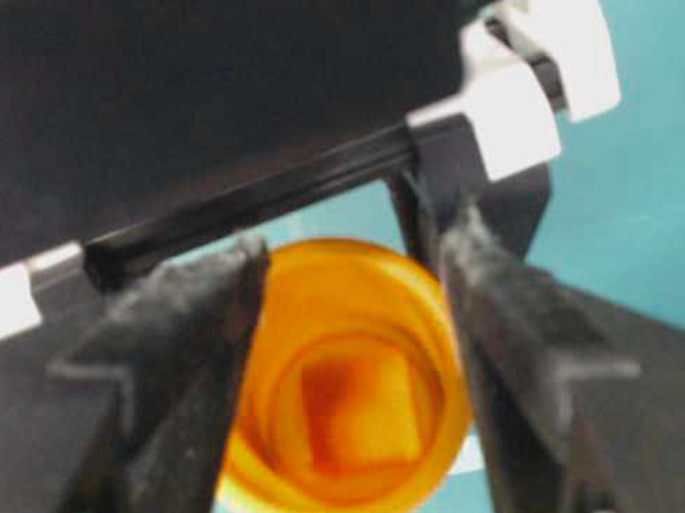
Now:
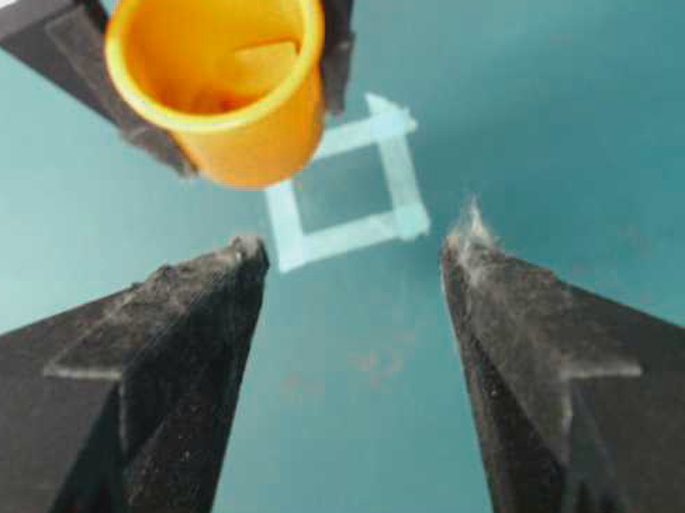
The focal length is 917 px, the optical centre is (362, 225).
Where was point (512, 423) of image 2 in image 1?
on the gripper
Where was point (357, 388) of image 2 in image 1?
out of view
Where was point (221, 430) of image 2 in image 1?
on the gripper
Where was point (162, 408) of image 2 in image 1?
on the gripper
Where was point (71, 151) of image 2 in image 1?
hidden
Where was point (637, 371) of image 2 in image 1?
on the gripper
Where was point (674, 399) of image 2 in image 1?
on the gripper
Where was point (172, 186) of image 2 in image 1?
hidden
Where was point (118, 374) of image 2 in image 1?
on the gripper
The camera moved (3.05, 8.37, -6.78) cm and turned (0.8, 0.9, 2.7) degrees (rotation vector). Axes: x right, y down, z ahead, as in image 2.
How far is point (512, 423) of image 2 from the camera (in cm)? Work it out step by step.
Same point in image 1: it moves with the camera, so can't triangulate
Depth ~ 12.4 cm
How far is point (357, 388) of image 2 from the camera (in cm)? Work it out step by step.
Same point in image 1: out of view, so can't triangulate
Depth ~ 37.2 cm
